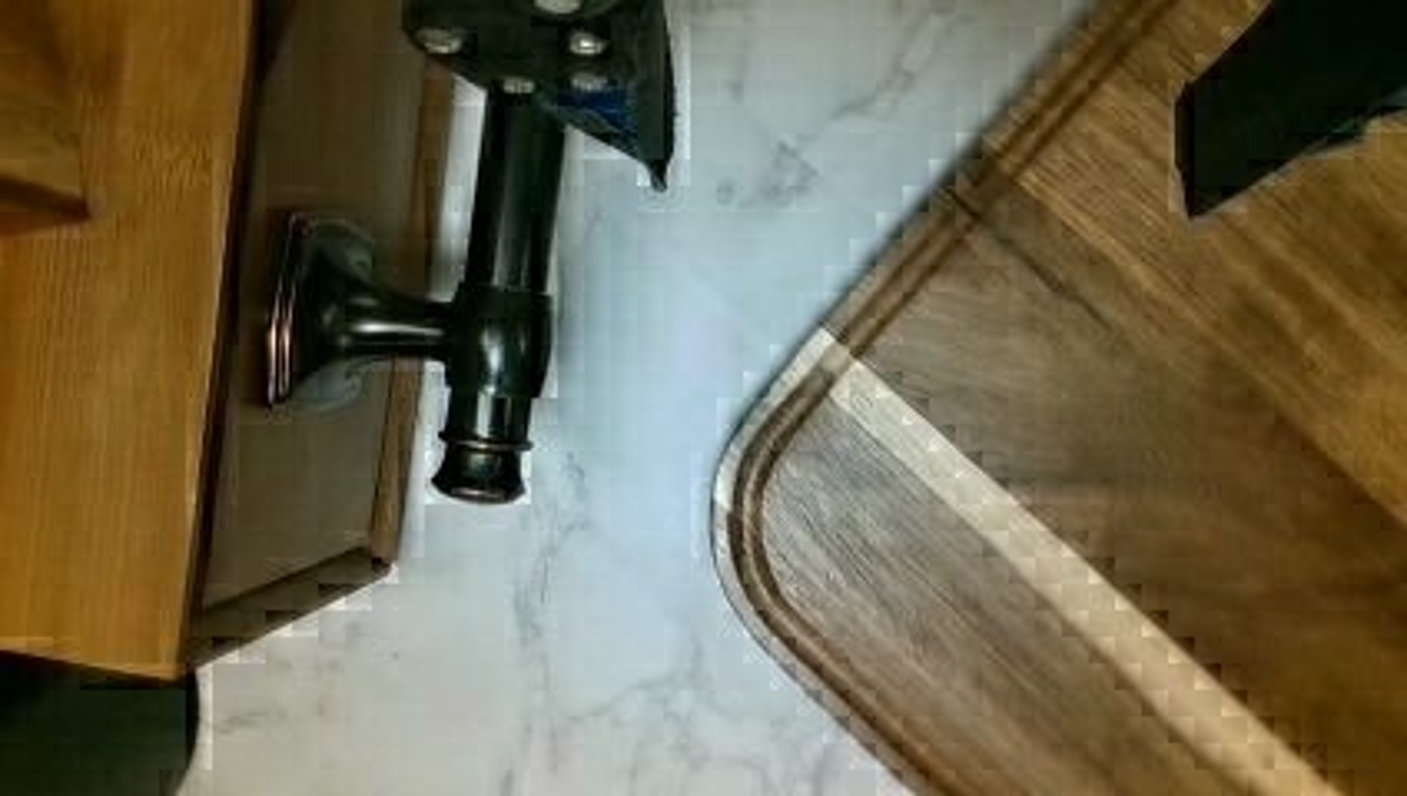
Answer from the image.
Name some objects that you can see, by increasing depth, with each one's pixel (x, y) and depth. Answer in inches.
wooden drawer: [157, 515], 8.7 in
wooden cutting board: [1086, 485], 12.5 in

